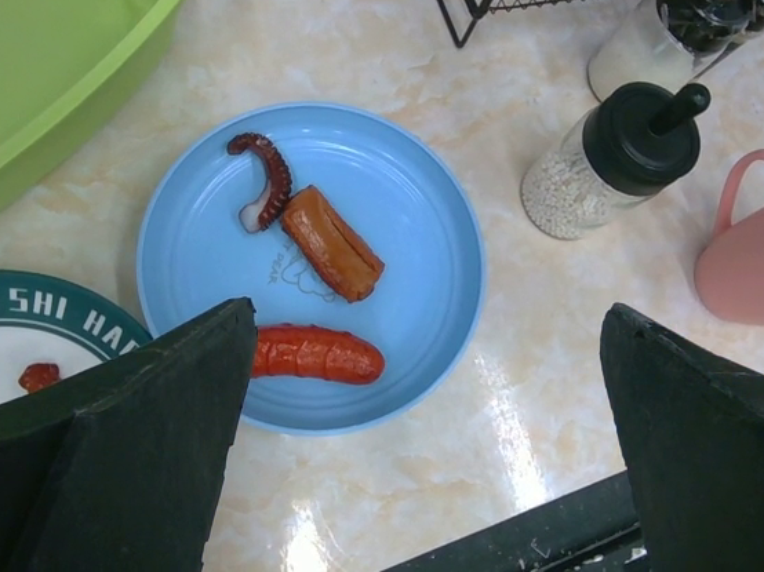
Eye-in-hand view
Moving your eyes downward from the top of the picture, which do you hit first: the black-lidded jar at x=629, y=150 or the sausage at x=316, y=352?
the black-lidded jar

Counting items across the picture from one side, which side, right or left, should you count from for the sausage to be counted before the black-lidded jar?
left

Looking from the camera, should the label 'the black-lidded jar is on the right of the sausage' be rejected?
no

